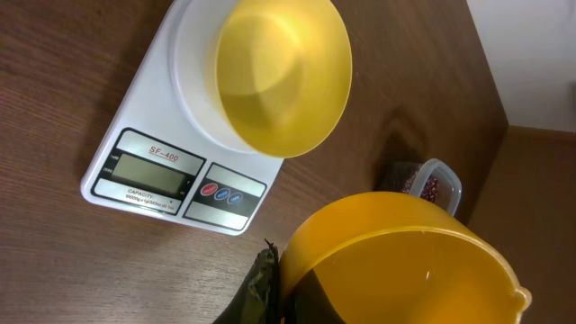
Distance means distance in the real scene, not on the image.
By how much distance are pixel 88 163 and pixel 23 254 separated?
75 mm

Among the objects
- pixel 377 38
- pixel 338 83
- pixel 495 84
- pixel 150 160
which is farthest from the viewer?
pixel 495 84

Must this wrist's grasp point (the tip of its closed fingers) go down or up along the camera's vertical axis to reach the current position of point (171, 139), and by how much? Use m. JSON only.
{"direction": "up", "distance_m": 0.052}

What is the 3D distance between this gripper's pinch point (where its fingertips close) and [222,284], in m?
0.256

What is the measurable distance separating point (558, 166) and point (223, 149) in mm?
870

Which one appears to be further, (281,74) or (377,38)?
(377,38)

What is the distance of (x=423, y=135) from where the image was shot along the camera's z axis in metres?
0.520

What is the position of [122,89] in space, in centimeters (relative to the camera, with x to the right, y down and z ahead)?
(-12.4, -5.4, 21.6)

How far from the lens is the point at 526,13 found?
47.2 centimetres

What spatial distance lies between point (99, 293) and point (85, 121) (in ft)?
0.471

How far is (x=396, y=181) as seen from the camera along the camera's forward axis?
44.3cm

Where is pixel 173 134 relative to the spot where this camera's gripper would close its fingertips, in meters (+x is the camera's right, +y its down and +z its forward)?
(-0.088, -0.055, 0.130)

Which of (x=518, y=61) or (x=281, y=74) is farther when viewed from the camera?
(x=518, y=61)

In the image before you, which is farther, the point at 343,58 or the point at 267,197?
the point at 267,197

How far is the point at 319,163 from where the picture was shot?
368 mm

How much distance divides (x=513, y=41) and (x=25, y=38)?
697 mm

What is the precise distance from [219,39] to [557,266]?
0.885 m

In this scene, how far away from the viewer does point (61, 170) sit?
205 mm

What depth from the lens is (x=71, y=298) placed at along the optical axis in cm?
22.9

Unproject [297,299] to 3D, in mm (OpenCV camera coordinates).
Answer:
(2, 30, 63)

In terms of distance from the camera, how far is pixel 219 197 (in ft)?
0.882

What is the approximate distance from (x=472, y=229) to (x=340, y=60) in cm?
78.2

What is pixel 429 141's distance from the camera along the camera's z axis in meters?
0.540

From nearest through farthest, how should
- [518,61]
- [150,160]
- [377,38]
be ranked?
[150,160]
[377,38]
[518,61]

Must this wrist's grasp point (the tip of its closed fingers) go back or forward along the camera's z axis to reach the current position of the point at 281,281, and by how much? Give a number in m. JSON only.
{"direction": "back", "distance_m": 0.019}

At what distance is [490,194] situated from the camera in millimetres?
801

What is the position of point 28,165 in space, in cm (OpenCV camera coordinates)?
(-17.4, 0.2, 19.3)
